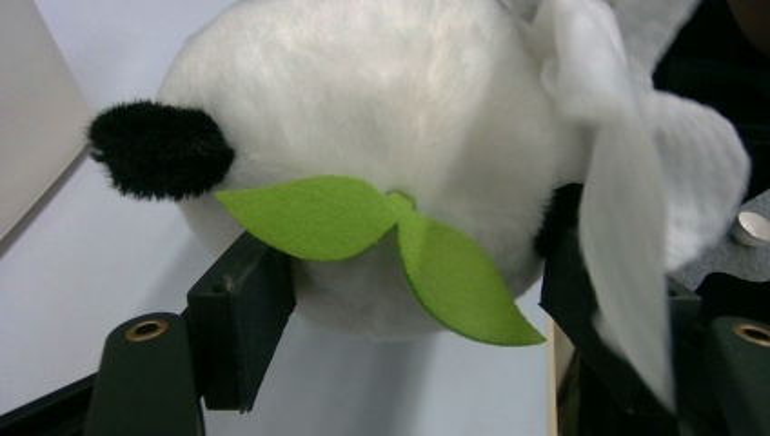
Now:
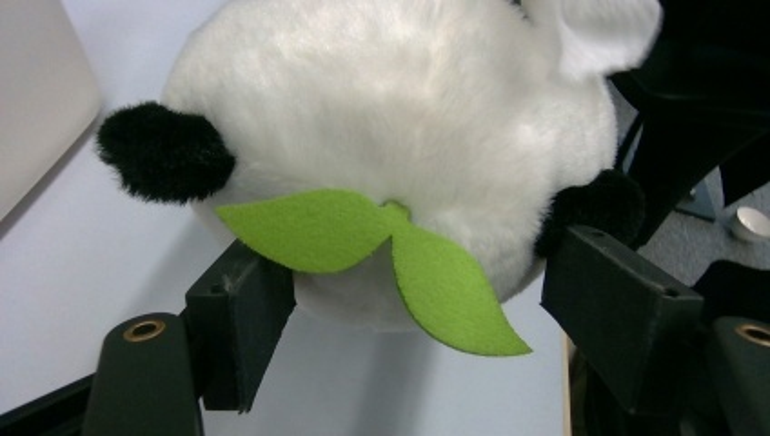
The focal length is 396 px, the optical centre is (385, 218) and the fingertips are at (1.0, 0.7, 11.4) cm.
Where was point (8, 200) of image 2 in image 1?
[8, 217]
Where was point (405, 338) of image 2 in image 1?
[402, 349]
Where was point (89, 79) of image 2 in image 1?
[79, 103]
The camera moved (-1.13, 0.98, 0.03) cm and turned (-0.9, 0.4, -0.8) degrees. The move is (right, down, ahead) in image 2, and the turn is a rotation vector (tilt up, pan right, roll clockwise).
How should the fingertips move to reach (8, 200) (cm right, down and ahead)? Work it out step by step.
Match in image 1: (8, 217)
Lens distortion: small
With the camera's turn undone = (8, 217) rotated by (0.9, -0.4, 0.8) degrees = (3, 205)
Shift in x = 3 - 8 = -5 px, too small to triangulate
Depth ≈ 19.8 cm
Right of the camera ≈ -19.1 cm
Down from the camera ≈ -0.9 cm
From the fingertips = (right, down, depth) - fingertips = (-19.1, -0.9, 19.8) - (1.0, 0.7, 11.4) = (-20.1, -1.6, 8.4) cm
Would closing now pinch that exact spot? no
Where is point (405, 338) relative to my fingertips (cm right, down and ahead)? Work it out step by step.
Match in image 1: (402, 349)
Lens distortion: small
With the camera's turn undone = (402, 349) rotated by (0.9, -0.4, 0.8) degrees = (397, 342)
Shift in x = 397 - 405 = -8 px, too small to triangulate
Depth ≈ 20.1 cm
Right of the camera = (x - centre x) · depth / focal length = (405 - 385) · 20.1 / 396 = 1.0 cm
Down from the camera = (y - centre y) · depth / focal length = (338 - 218) · 20.1 / 396 = 6.1 cm
From the fingertips = (right, down, depth) - fingertips = (1.0, 6.1, 20.1) - (1.0, 0.7, 11.4) = (0.0, 5.4, 8.7) cm
Would closing now pinch that exact spot? no
